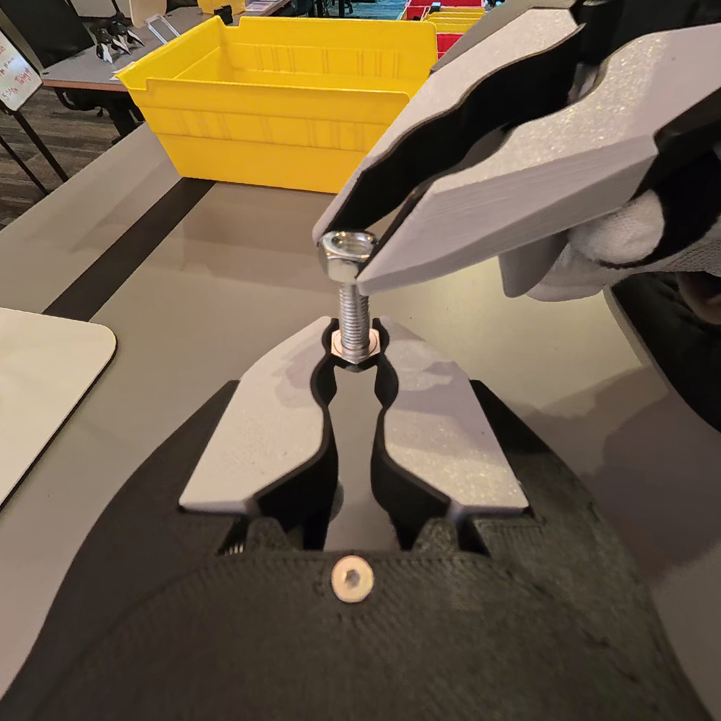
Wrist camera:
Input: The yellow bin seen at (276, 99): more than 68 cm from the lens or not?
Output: no
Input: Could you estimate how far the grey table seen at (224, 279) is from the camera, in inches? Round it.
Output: about 12 in
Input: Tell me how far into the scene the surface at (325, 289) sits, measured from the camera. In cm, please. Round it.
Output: about 29 cm
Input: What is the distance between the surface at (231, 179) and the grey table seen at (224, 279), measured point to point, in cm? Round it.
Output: about 16 cm
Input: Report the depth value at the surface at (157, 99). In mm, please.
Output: about 307 mm
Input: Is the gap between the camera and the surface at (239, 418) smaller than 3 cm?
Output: no
